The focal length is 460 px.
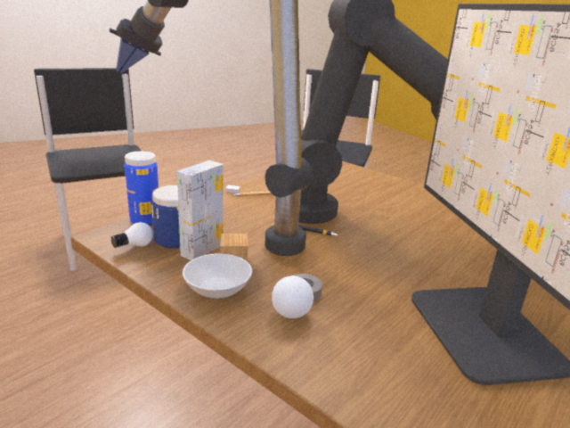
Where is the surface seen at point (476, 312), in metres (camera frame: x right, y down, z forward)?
(0.320, 0.164, 0.762)

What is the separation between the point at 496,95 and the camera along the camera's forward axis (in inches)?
26.79

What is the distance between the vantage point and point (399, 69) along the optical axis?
3.025 feet

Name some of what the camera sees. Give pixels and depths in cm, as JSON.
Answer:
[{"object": "monitor", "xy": [505, 185], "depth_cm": 66.4}, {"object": "box", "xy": [200, 209], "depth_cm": 85.8}, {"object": "jar", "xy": [141, 185], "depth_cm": 96.5}, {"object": "ball", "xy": [292, 297], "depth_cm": 70.1}]

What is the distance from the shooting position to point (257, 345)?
0.675 meters

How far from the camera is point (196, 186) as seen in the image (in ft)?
2.725

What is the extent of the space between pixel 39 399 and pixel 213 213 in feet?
3.357

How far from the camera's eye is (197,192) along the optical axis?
83.7cm

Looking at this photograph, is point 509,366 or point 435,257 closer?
point 509,366

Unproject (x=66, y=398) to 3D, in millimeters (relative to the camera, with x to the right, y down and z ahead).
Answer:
(-694, 584, 1452)

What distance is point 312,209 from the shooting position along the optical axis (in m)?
1.052

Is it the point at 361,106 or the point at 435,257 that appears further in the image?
the point at 361,106

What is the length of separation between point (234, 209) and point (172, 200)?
252mm

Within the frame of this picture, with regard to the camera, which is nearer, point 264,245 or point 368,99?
point 264,245

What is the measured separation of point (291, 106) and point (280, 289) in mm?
330

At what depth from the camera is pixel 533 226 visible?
61.0cm

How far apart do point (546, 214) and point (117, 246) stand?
72.6 centimetres

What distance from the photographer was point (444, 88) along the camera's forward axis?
0.827 meters
